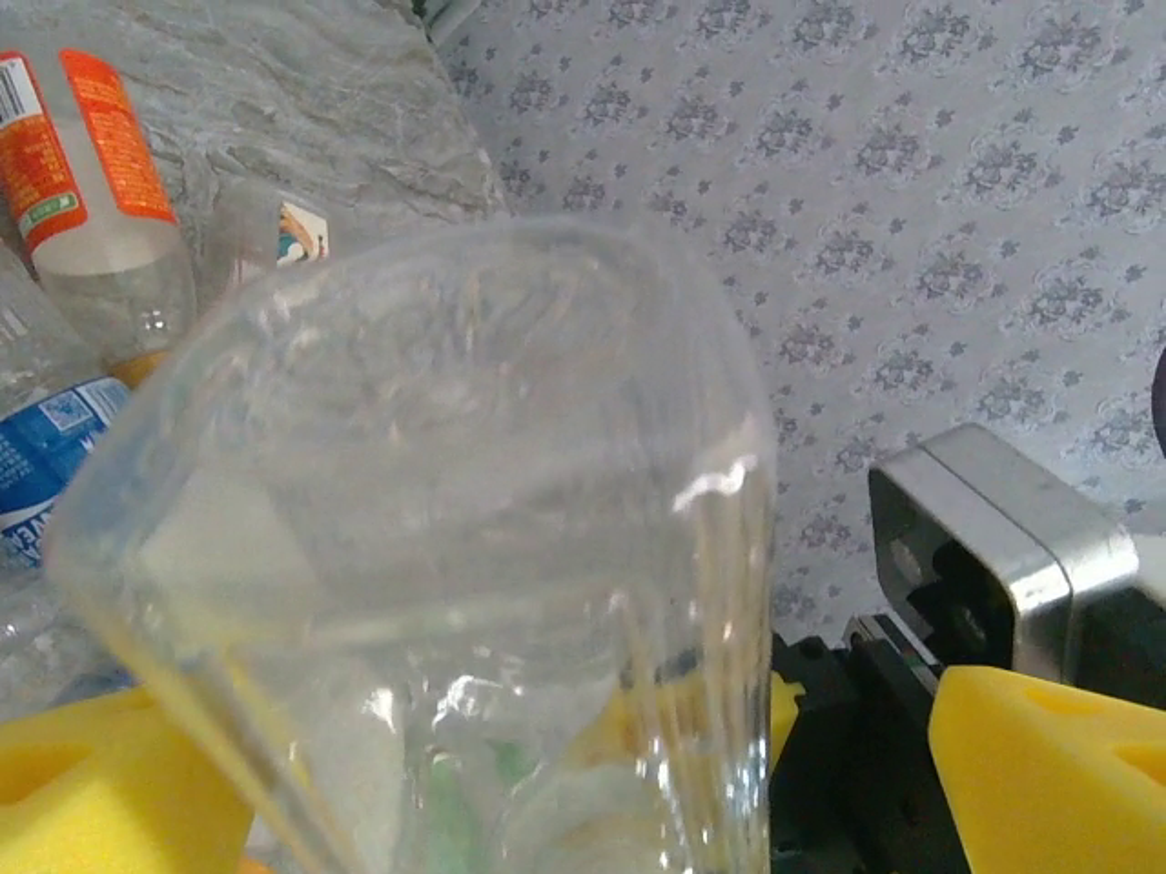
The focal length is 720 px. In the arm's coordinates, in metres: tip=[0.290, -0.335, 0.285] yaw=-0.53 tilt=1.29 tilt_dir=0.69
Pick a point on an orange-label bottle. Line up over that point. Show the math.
Orange-label bottle: at (102, 101)
Spot straight below the gripper: left of the image
Error right in the image ~ -0.101 m, ignoring height (the point only appears right of the landing spot because of the viewpoint)
Error up in the image ~ 0.269 m
Image right, in the arm's axes = (cos(yaw), sin(yaw)) = (cos(-0.53), sin(-0.53)) = (0.863, -0.506)
Image up, in the arm's axes = (-sin(yaw), cos(yaw)) = (0.506, 0.863)
Move = error right * image right + error up * image up = -0.101 * (0.863, -0.506) + 0.269 * (0.506, 0.863) = (0.049, 0.283) m
Target = tip + move = (0.290, -0.335) + (0.049, 0.283) = (0.339, -0.052) m
Distance to move = sqrt(0.049**2 + 0.283**2) = 0.287 m
Lined up before moving (within 0.02 m)? 0.287 >= 0.02, so no
